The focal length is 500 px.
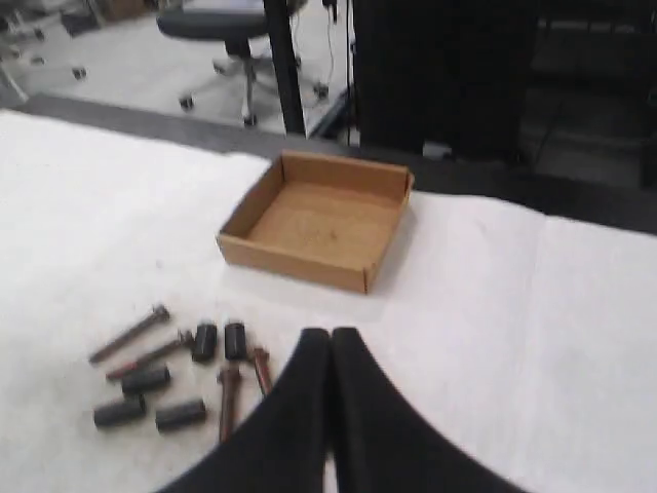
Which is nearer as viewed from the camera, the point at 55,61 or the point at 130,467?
the point at 130,467

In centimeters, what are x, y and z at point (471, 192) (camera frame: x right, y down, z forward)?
(15.7, -3.5, 55.3)

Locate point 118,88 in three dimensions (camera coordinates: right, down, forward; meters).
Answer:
(-1.011, -0.652, 2.443)

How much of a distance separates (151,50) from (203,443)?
9.132ft

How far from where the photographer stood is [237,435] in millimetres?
73

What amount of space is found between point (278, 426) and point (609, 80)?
191.5cm

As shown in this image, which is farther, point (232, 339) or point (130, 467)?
point (232, 339)

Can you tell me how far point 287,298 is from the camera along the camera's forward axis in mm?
464

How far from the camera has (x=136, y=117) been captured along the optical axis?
75.4cm

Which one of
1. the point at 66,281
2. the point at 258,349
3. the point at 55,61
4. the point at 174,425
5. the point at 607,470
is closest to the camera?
the point at 607,470

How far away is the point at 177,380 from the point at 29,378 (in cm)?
12.7

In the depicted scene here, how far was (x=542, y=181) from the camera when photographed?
558 millimetres

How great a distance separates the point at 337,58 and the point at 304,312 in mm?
2111

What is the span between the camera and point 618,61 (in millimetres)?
1668

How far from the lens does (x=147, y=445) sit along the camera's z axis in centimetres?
37.1

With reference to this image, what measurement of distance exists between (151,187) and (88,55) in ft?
8.50

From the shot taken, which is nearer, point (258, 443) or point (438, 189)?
point (258, 443)

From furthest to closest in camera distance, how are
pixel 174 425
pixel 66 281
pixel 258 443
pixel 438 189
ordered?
pixel 438 189, pixel 66 281, pixel 174 425, pixel 258 443

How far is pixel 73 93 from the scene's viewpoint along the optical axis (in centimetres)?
244.5

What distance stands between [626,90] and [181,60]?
2049 millimetres

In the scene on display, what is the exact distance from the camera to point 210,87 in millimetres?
2374

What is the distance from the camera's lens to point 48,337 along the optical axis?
451mm

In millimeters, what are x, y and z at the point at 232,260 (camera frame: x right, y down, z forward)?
(-95, 36, 498)
